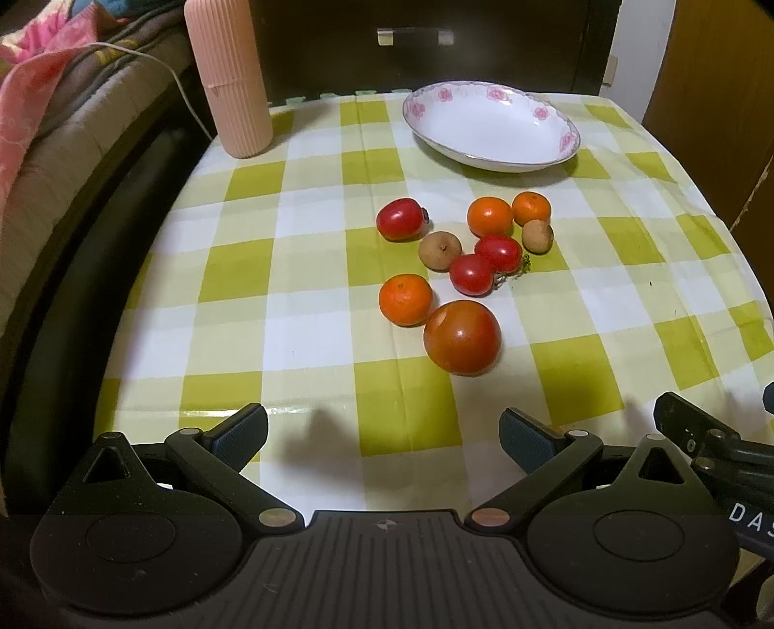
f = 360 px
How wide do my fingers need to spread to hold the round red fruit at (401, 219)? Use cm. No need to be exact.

around 4 centimetres

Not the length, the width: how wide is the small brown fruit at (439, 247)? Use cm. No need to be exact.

around 3 centimetres

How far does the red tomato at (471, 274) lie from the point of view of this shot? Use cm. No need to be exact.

around 23 centimetres

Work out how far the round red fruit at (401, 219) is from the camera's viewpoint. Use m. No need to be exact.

around 0.25 metres

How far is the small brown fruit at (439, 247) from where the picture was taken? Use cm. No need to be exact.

around 23 centimetres

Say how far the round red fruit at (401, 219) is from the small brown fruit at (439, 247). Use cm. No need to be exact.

around 4 centimetres

